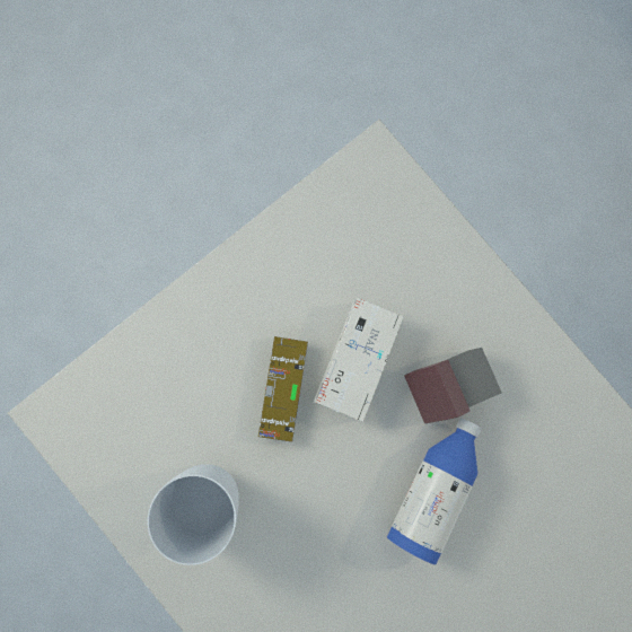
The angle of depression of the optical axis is 81 degrees.
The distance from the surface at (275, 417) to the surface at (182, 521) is 17.8 cm.
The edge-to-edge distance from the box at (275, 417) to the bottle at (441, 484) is 16.0 cm.
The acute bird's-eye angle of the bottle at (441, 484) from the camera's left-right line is 63 degrees.
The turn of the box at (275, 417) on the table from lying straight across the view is 81 degrees.
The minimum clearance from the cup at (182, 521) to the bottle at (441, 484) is 19.0 cm.
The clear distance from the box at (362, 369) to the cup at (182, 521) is 14.0 cm.
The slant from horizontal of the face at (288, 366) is 0 degrees.
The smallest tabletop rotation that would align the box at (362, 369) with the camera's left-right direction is 68 degrees.
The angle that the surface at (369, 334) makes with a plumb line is 90 degrees.
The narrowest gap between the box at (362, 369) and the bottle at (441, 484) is 9.4 cm.
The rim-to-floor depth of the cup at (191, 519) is 13.4 cm.
